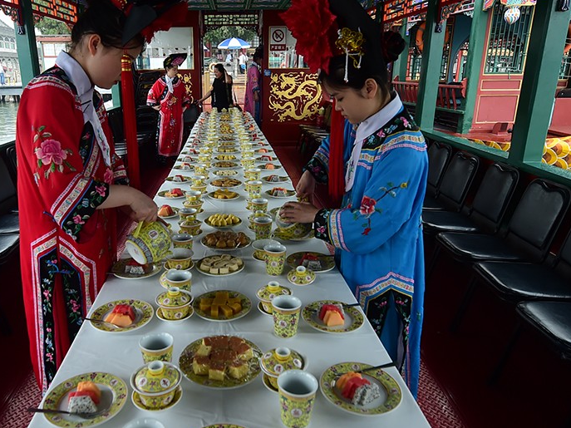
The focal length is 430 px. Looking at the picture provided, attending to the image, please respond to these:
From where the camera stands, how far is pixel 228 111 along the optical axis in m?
9.18

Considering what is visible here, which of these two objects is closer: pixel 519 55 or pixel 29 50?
pixel 29 50

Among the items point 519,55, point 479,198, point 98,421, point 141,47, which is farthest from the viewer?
point 519,55

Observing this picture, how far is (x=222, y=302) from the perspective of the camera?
161cm

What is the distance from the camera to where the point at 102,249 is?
1886 millimetres

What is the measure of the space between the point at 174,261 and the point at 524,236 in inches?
111

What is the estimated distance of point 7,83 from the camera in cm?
1541

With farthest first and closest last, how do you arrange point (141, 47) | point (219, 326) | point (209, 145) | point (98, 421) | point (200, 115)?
1. point (200, 115)
2. point (209, 145)
3. point (141, 47)
4. point (219, 326)
5. point (98, 421)

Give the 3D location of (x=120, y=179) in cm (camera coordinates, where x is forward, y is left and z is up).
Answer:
(215, 86, 18)

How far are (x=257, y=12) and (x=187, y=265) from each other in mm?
10539

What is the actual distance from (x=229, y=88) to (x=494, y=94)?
6.17 m

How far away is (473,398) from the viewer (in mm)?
2746

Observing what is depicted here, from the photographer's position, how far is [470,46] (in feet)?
34.2

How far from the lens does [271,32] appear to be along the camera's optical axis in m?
10.8

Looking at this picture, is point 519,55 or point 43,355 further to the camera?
point 519,55

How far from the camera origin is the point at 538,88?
4231mm

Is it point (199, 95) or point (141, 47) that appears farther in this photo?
point (199, 95)

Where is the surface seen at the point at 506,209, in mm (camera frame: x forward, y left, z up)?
(3922, -1794, 42)

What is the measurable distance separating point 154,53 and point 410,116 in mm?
13311

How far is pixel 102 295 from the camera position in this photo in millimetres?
1688

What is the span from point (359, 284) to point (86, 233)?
1216 mm

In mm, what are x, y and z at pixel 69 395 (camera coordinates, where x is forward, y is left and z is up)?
(1110, 593, -495)

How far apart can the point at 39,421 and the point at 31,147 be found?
989mm
